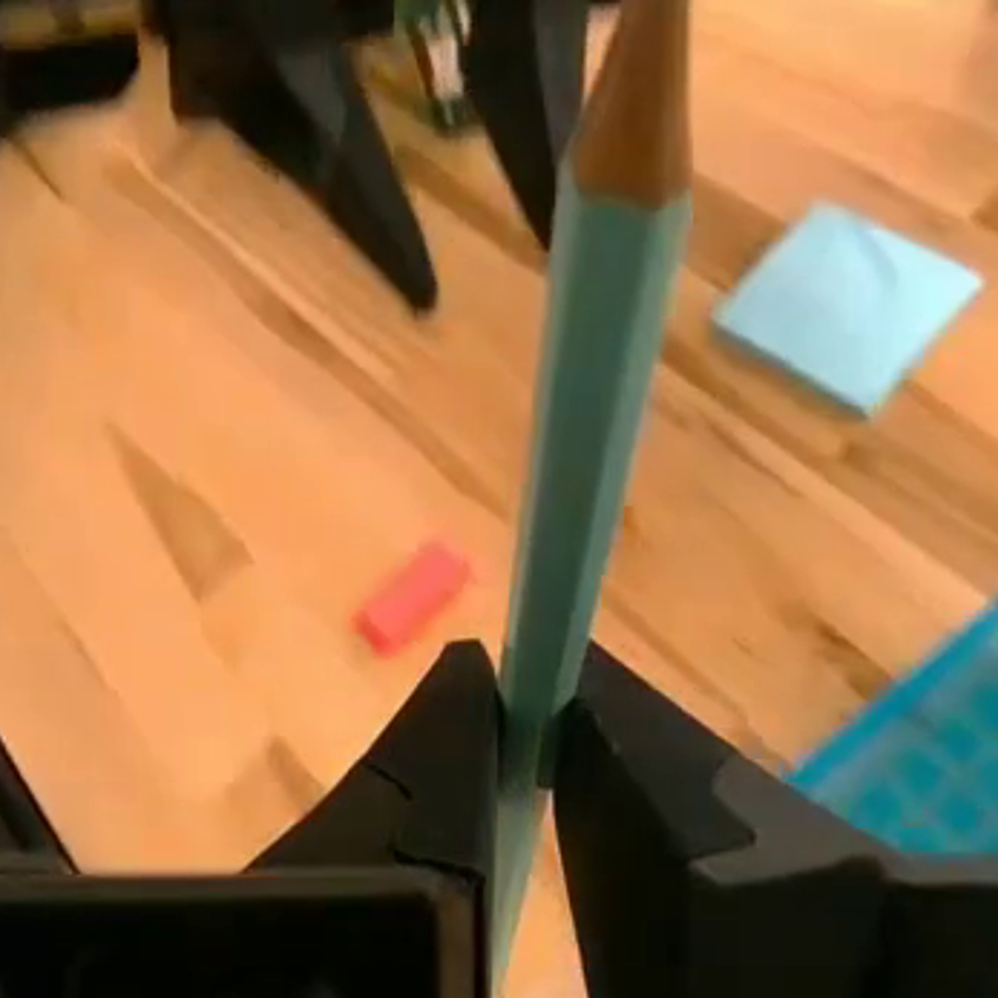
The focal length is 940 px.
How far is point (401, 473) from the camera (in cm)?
40.5
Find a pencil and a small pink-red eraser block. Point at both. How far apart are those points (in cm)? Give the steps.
Pencil: pixel (625, 176), depth ≈ 5.6 cm
Small pink-red eraser block: pixel (427, 585), depth ≈ 37.8 cm
Gap in the image plane ≈ 4.8 cm
Depth gap = 37.8 - 5.6 = 32.2 cm
Straight-line distance = √(gap in the image plane² + depth gap²) = √(4.8² + 32.2²) = 32.6 cm
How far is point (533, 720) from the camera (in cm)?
9.2
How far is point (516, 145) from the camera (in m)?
0.213
